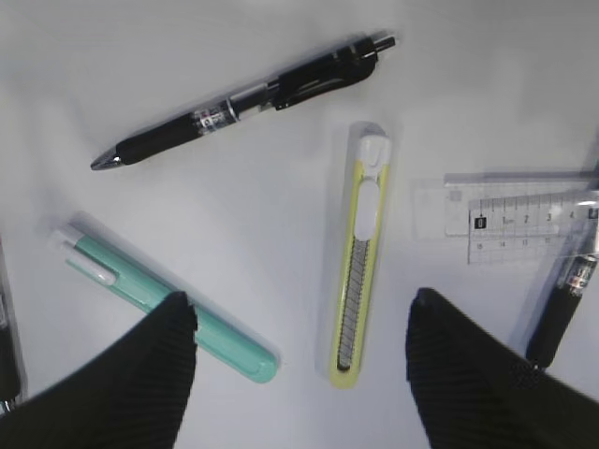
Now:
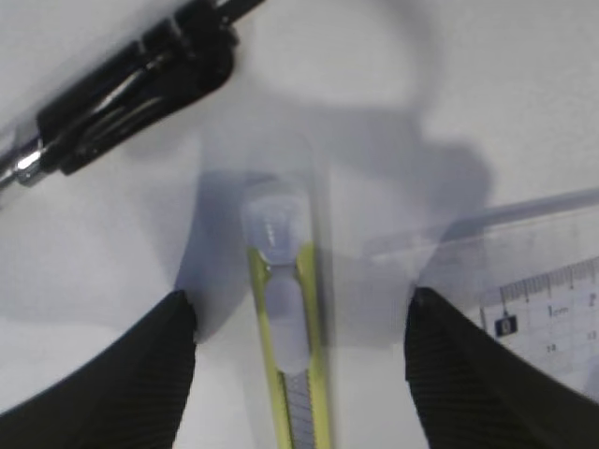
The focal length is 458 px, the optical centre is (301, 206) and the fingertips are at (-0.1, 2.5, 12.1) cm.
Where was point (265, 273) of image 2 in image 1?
[361, 177]
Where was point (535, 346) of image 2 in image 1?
[493, 240]
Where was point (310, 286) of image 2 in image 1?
[383, 190]
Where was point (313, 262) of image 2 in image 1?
[387, 176]
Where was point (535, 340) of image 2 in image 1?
[494, 236]
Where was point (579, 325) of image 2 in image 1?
[518, 233]
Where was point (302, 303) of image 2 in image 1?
[378, 200]
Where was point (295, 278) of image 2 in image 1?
[377, 184]
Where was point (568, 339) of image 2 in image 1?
[512, 240]
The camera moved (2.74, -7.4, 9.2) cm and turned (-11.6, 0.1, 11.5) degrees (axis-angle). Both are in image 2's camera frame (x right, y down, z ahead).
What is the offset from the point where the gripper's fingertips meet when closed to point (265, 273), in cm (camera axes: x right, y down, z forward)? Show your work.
Match in image 1: (361, 177)
Lens distortion: small
Without the rotation = (361, 177) rotated by (11.6, -0.1, -11.5) degrees = (346, 70)
Shift in y = 70 - 273 = -203 px
Pixels from centre = 70 - 206 = -136 px
Depth = (focal length * move down - pixels from centre * move ahead) / shift = (458 * (-7.4) - (-136) * 9.2) / (-203) = (-3389.2 - (-1251.2)) / (-203) = -2138 / (-203) = 10.5 cm
Right of the camera = (x - centre x) * depth / focal length = (265 - 301) * 10.5 / 458 = -0.8 cm
Down from the camera = (y - centre y) * depth / focal length = (273 - 206) * 10.5 / 458 = 1.5 cm
From the fingertips = (right, down, depth) - fingertips = (-0.8, 1.5, 10.5) - (-0.1, 2.5, 12.1) = (-0.7, -1.0, -1.6) cm
Between the fingers? maybe
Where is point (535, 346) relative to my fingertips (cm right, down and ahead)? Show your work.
Match in image 1: (493, 240)
Lens distortion: small
Without the rotation = (493, 240) rotated by (11.6, -0.1, -11.5) degrees = (488, 108)
Shift in y = 108 - 346 = -238 px
Pixels from centre = 108 - 206 = -98 px
Depth = (focal length * move down - pixels from centre * move ahead) / shift = (458 * (-7.4) - (-98) * 9.2) / (-238) = (-3389.2 - (-901.6)) / (-238) = -2487.6 / (-238) = 10.5 cm
Right of the camera = (x - centre x) * depth / focal length = (535 - 301) * 10.5 / 458 = 5.4 cm
Down from the camera = (y - centre y) * depth / focal length = (346 - 206) * 10.5 / 458 = 3.2 cm
From the fingertips = (right, down, depth) - fingertips = (5.4, 3.2, 10.5) - (-0.1, 2.5, 12.1) = (5.5, 0.7, -1.6) cm
Between the fingers? no
